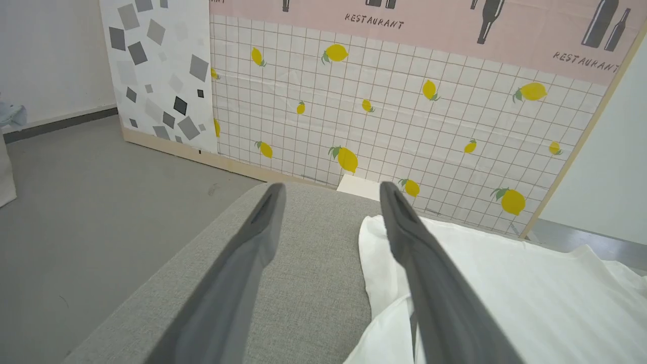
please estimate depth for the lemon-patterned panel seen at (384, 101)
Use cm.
82.1 cm

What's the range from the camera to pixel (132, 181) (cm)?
98.6 cm

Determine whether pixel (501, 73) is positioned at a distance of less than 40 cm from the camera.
nope

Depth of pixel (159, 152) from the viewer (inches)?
47.6 in

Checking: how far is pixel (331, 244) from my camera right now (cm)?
32.5 cm

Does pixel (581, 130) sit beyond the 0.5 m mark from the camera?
yep

